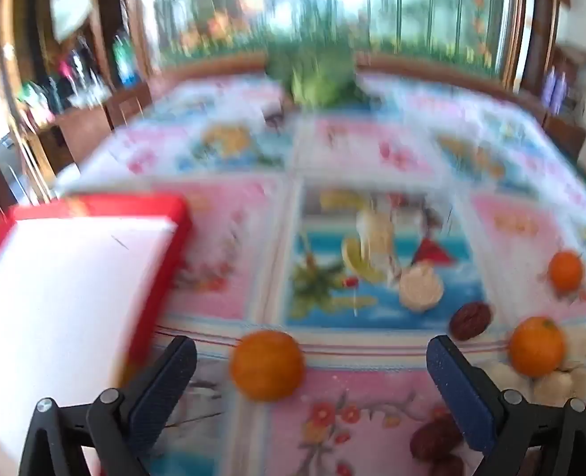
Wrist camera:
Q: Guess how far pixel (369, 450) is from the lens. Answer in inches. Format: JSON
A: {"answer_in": 3.2}
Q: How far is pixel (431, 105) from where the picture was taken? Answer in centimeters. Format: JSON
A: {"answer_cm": 37.1}
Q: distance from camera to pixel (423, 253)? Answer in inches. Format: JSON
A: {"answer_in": 6.1}
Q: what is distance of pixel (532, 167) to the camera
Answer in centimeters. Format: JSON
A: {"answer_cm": 25.6}
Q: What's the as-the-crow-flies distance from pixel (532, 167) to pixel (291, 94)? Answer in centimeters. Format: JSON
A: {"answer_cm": 34.2}
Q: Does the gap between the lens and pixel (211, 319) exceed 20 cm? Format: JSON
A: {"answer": false}
